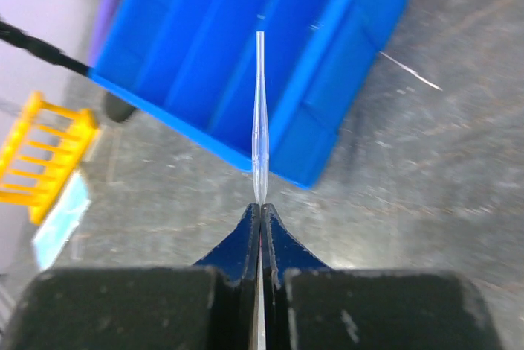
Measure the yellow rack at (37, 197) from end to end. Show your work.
Physical size ≈ 20.2 cm
Endpoints: (13, 203), (66, 109)
Size in the image = √((66 − 13)² + (203 − 109)²) = 108 px
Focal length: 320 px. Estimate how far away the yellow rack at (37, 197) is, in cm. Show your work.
Distance from the camera = focal length × physical size / size in the image = 320 × 20.2 / 108 = 59.9 cm
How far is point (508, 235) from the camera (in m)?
0.196
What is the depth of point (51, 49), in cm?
43.1
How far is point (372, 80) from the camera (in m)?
0.276
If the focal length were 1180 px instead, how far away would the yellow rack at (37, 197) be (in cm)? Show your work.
Distance from the camera = focal length × physical size / size in the image = 1180 × 20.2 / 108 = 220.7 cm
